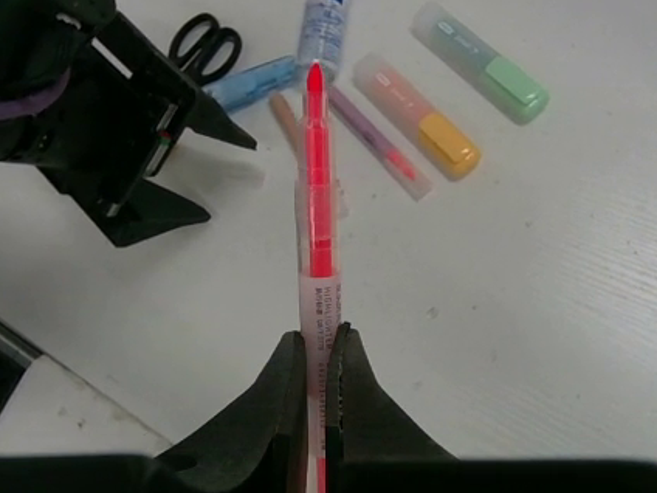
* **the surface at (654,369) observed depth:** 0.338 metres
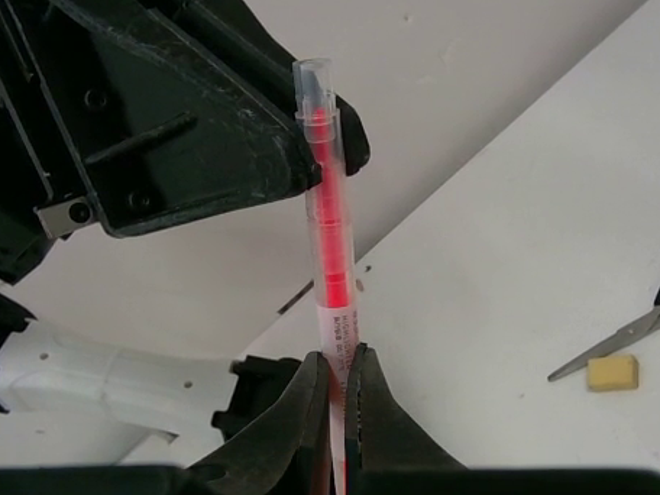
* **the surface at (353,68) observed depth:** 0.657 metres
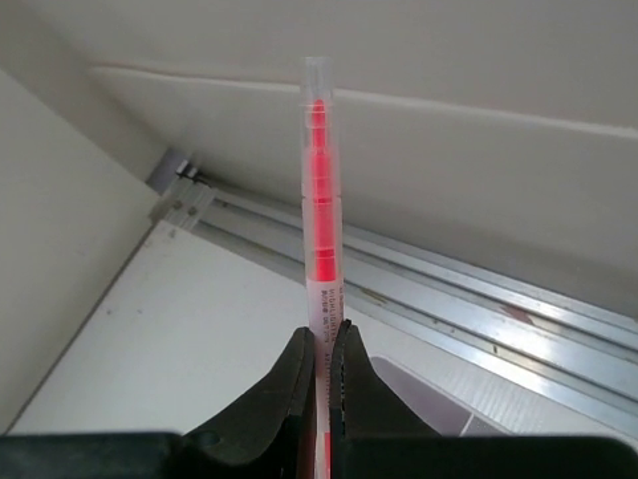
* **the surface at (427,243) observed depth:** 0.415 metres
